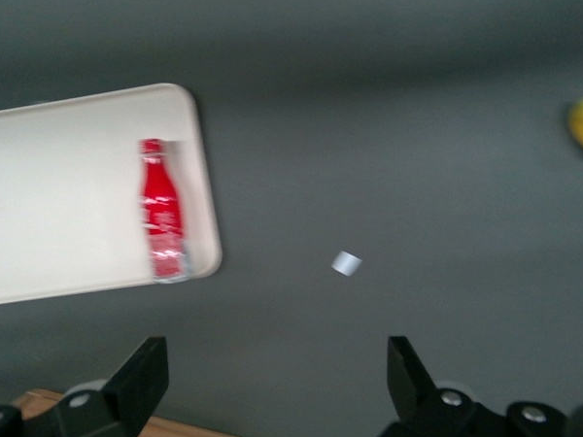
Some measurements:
**Question:** What's the z-distance of the small white scrap from the camera? Answer in cm. Number only. Not visible? Then just say "null".
**Answer:** 54

